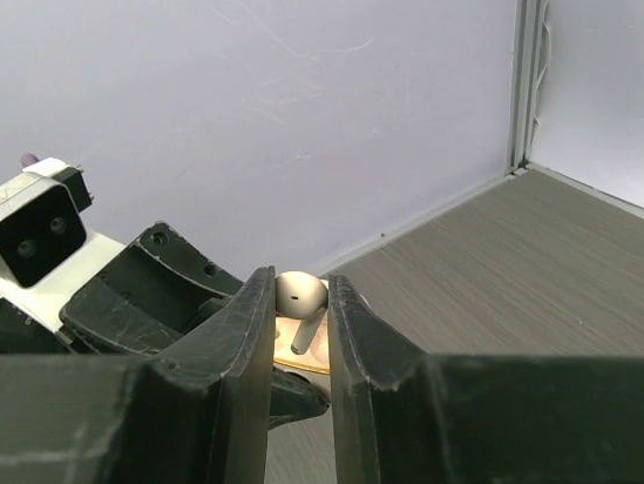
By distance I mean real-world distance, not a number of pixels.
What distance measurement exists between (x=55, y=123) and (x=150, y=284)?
1.258 feet

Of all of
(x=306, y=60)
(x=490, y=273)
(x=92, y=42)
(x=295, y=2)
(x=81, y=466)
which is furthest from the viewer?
(x=490, y=273)

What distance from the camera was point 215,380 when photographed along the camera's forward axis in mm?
63

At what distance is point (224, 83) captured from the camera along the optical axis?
577mm

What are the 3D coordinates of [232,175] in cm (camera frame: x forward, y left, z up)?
(64.6, 12.6, 9.4)

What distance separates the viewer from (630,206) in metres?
0.733

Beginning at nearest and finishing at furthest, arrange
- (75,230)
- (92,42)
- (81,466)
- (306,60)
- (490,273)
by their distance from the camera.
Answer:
1. (81,466)
2. (75,230)
3. (92,42)
4. (306,60)
5. (490,273)

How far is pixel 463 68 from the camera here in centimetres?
74.3

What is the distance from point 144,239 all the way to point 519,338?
49.0cm

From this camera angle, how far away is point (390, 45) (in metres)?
0.659

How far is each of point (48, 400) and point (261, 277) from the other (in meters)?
0.107

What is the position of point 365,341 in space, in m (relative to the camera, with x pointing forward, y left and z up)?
(0.089, -0.008, -0.019)

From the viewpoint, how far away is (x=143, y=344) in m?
0.199

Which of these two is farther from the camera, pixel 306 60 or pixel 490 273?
pixel 490 273

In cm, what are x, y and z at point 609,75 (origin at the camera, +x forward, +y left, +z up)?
(70.4, -44.0, 25.5)

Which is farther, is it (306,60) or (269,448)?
(306,60)

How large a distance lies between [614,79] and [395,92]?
332mm

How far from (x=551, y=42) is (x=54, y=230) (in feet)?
2.683

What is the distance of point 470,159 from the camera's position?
2.808 feet

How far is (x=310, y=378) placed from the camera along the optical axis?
188mm

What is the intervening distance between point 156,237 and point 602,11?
738 millimetres

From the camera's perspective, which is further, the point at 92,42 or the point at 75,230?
the point at 92,42

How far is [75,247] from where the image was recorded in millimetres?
228
